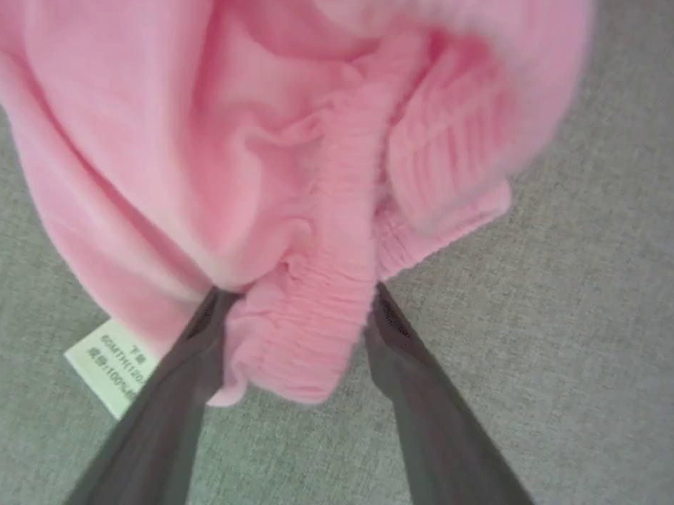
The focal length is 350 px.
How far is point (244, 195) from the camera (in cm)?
9.1
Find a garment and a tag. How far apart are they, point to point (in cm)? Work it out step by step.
Garment: pixel (274, 137), depth ~ 9.1 cm
Tag: pixel (115, 364), depth ~ 10.0 cm
Gap in the image plane ~ 7.8 cm
Depth gap = 10.0 - 9.1 = 0.9 cm
Straight-line distance = sqrt(gap in the image plane**2 + depth gap**2) = sqrt(7.8**2 + 0.9**2) = 7.9 cm
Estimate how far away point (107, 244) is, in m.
0.096
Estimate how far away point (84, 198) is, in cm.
9.4
